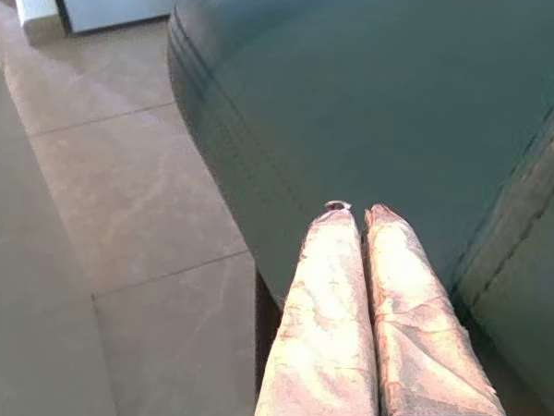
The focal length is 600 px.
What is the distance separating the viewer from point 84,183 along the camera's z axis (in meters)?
1.283

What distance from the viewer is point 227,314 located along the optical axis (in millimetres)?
974

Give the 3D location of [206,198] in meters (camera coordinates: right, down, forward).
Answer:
(-0.140, -0.018, 1.227)

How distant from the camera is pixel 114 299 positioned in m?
1.016

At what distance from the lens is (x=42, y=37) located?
1.804 meters

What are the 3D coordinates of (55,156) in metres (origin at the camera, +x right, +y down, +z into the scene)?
(-0.488, -0.111, 1.368)

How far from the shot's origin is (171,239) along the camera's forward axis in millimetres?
1132

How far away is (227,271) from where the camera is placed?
1.057m

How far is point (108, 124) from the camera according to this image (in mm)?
1472

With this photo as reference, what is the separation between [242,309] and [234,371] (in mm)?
126

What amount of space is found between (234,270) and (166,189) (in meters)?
0.292

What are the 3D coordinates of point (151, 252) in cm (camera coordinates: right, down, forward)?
(-22.7, 8.3, 110.6)

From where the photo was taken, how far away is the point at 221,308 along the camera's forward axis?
38.83 inches

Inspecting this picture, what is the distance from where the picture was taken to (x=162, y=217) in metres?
1.184
